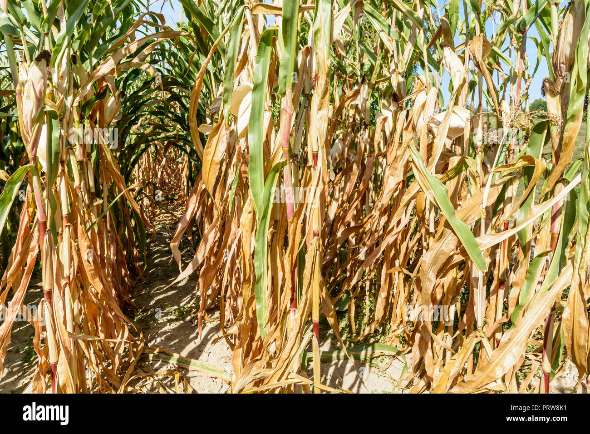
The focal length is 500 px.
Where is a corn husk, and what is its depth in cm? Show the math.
Position in the image: (34, 92)
Edge pixels: (28, 149), (43, 50)
Span in pixels = sqrt((43 - 28)^2 + (149 - 50)^2) = 100 px
True span: about 24.0 cm
Distance = focal length * true span / span in pixels = 500 * 24.0 / 100 = 120.0 cm
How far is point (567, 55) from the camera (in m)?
1.155
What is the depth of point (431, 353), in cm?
161.6
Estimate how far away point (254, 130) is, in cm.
111.5
